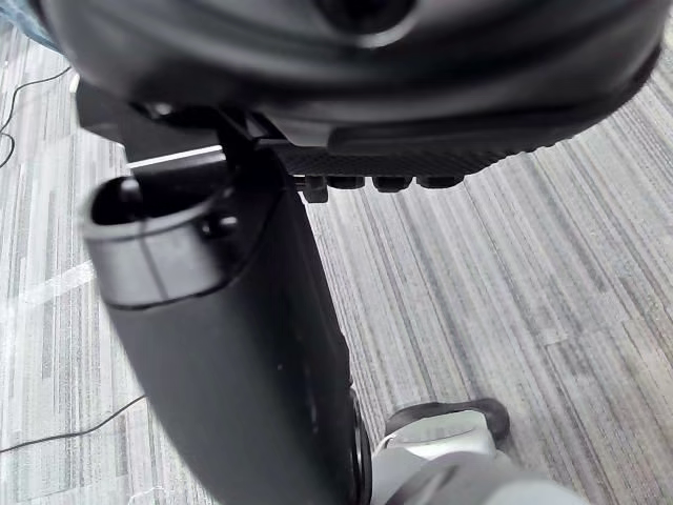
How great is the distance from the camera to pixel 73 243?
0.799 meters

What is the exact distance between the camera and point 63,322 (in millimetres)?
751

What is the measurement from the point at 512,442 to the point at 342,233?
16.89 inches

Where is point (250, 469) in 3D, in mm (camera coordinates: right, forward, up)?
(-20, 70, -46)

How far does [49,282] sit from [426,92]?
1.062 m

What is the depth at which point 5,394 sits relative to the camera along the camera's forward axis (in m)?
0.754

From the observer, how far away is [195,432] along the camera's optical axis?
6.7 cm

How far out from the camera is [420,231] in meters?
0.569

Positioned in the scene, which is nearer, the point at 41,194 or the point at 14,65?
the point at 41,194

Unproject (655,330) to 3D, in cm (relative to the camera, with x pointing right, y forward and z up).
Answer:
(44.7, 45.1, -10.2)

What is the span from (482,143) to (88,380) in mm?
911

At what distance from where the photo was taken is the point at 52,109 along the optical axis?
3.100ft

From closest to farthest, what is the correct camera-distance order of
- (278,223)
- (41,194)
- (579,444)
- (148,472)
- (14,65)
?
(278,223)
(579,444)
(148,472)
(41,194)
(14,65)

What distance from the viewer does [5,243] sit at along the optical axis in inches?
34.37

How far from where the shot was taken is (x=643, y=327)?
455 mm

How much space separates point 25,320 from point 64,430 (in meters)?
0.309

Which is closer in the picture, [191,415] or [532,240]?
[191,415]

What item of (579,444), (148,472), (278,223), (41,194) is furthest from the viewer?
(41,194)

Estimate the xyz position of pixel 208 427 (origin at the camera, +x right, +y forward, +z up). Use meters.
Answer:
(-0.027, 0.064, -0.034)

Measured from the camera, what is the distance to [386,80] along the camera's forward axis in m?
0.037

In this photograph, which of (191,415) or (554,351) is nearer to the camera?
(191,415)

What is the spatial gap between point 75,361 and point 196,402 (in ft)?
2.941

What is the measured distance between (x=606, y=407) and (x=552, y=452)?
99mm
